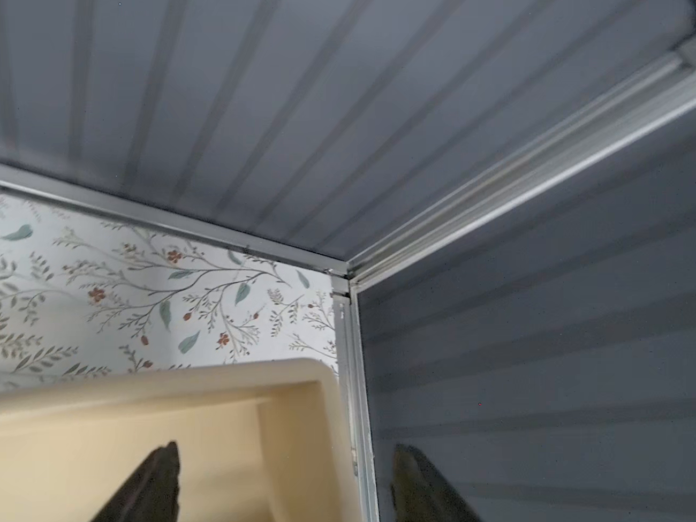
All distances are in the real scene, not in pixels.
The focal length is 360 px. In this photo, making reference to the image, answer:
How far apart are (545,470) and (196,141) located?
448mm

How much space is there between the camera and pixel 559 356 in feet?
1.248

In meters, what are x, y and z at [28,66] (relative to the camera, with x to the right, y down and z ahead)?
(-0.259, -0.148, 0.254)

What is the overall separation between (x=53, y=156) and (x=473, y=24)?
0.408 m

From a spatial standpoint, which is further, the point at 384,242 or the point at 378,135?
the point at 384,242

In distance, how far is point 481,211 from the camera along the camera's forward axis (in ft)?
1.544

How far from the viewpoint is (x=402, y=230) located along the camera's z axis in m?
0.538

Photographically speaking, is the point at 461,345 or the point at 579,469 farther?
the point at 461,345

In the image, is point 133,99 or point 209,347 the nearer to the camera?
point 133,99

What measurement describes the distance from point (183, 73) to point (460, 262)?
375mm

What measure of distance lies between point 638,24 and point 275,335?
430 mm

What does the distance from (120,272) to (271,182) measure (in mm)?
193

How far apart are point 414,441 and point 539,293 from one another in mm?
231

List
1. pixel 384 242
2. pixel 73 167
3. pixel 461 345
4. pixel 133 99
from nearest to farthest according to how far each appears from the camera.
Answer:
pixel 133 99 → pixel 73 167 → pixel 461 345 → pixel 384 242

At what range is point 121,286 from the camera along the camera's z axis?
13.86 inches

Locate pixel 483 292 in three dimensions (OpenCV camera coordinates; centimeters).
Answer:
(15.4, 3.5, 45.7)

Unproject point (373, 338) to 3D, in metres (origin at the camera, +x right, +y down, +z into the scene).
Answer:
(0.035, 0.113, 0.580)

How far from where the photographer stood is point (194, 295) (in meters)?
0.400

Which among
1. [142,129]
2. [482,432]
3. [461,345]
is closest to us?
[142,129]

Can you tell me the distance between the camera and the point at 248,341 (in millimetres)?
424

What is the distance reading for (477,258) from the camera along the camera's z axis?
47.2 cm

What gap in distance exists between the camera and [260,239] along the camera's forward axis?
0.495 m

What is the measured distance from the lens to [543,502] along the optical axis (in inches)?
14.35
